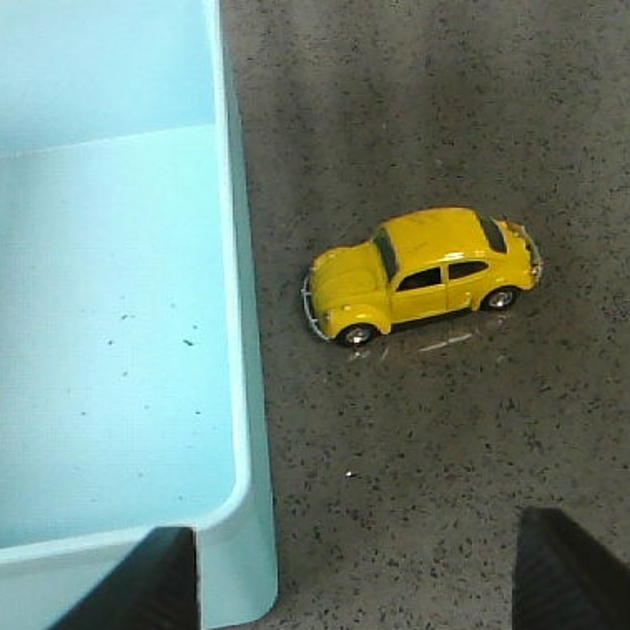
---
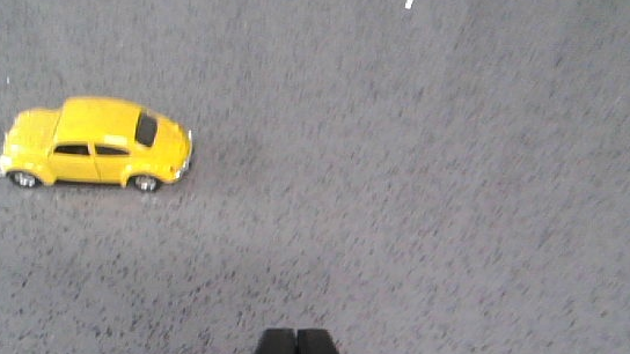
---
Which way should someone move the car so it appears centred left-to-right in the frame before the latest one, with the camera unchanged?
left
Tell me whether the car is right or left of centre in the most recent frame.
left
